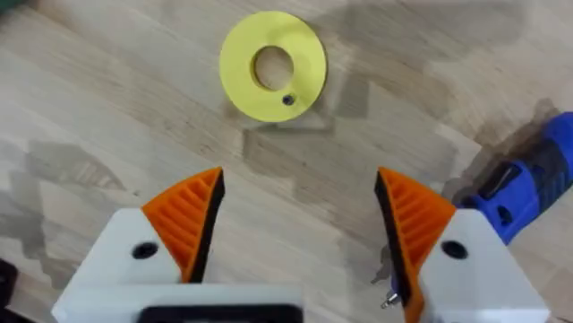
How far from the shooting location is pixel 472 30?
0.257 metres

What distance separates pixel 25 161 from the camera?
33.8 cm

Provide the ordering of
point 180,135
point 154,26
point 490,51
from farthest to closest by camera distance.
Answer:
point 180,135 > point 154,26 > point 490,51

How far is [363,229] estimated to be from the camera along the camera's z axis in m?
0.320

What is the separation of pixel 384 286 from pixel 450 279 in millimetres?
253

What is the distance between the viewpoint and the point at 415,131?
28.5 centimetres

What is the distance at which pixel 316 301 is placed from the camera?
0.353 m

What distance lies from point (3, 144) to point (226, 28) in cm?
26.5

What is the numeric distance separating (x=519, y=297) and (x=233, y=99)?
0.233 meters

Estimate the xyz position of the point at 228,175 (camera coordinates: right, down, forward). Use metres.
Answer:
(-0.060, 0.018, 0.318)

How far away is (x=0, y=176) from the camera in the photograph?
0.346 metres

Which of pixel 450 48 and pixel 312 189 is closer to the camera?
pixel 450 48

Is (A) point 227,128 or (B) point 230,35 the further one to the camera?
(A) point 227,128

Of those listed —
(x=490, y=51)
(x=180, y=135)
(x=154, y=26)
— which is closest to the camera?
(x=490, y=51)

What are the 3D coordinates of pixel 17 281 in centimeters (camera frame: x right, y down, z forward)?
(-32.7, 14.9, 39.1)

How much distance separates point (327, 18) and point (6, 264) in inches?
17.63

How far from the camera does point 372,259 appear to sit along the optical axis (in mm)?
330

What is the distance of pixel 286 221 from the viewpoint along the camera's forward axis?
327 millimetres

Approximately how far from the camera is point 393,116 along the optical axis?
283mm

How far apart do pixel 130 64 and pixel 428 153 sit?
0.279 m

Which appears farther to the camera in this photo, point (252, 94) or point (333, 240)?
point (333, 240)

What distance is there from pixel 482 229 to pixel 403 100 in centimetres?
16.8

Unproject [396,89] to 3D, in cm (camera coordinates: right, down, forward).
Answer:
(8.9, -5.7, 27.6)
